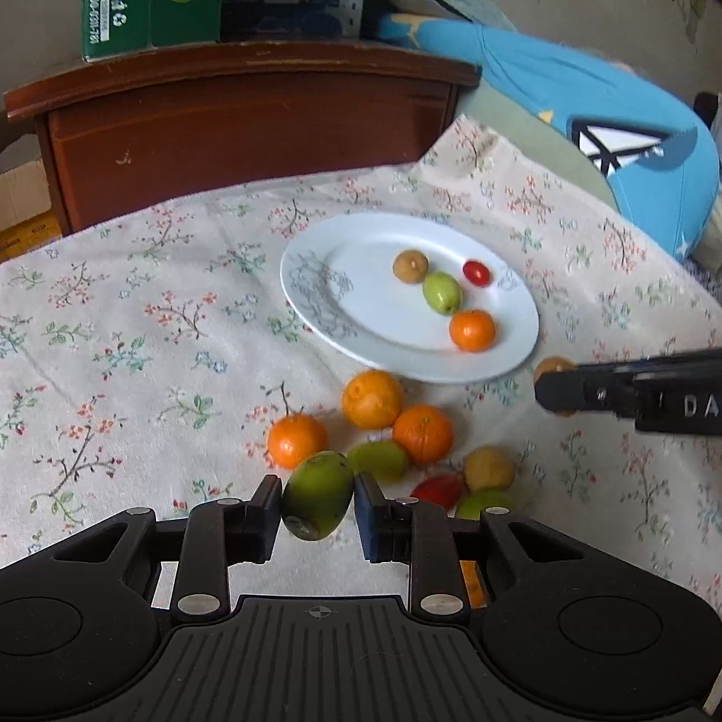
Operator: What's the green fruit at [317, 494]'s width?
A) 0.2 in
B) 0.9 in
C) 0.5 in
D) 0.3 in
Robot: B
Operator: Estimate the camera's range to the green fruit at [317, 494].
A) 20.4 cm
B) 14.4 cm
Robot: B
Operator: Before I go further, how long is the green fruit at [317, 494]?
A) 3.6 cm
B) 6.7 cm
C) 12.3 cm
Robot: A
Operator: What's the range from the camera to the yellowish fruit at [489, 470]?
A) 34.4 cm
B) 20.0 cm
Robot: B
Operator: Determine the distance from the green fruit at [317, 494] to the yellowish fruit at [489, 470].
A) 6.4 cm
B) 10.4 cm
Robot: B
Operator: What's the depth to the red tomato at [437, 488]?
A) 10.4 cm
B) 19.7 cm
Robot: B
